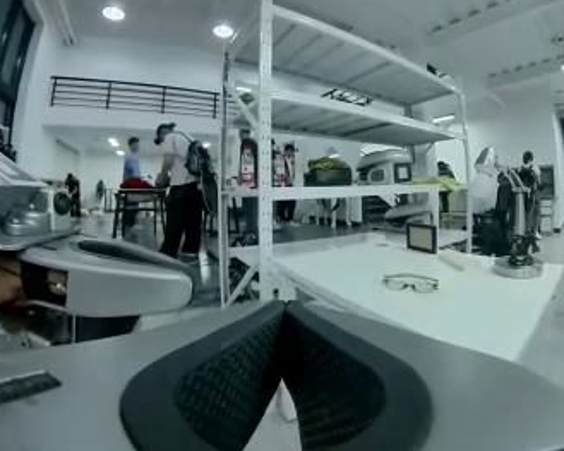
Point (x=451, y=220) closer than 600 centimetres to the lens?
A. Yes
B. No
A
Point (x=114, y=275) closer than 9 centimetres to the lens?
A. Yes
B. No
B
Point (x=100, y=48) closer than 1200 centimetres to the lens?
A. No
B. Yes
B
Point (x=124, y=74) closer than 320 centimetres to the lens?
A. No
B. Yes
A
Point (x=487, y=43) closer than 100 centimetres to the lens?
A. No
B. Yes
A
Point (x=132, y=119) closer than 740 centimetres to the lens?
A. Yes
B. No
A
